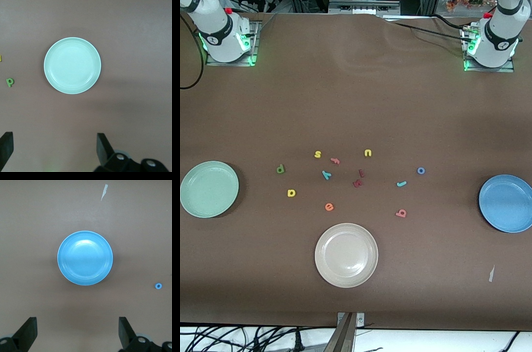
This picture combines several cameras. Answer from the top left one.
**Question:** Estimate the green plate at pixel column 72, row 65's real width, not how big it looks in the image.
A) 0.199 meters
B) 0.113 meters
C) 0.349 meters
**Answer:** A)

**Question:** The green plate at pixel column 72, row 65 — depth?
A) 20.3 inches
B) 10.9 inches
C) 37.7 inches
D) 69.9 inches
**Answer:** A)

